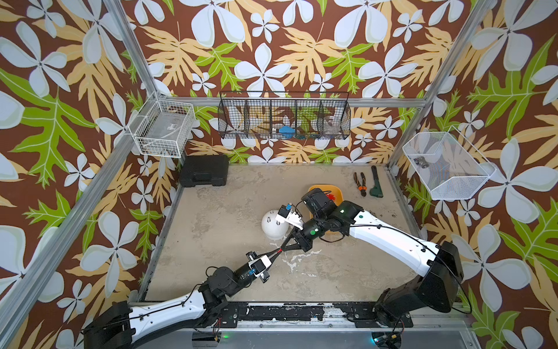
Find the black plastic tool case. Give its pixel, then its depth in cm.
(206, 170), 120.6 cm
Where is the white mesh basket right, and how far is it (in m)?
(432, 154), 0.916 m
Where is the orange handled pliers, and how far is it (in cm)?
(363, 188), 111.0 cm
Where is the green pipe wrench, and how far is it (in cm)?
(376, 191), 110.2 cm
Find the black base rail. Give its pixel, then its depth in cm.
(361, 315), 74.0 cm
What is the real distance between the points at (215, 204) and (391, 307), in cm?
82.1
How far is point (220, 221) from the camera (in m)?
1.004
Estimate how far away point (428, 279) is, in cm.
42.0
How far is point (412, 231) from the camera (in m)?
0.992
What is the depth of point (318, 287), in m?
0.822
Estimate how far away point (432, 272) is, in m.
0.410
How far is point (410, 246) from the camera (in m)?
0.461
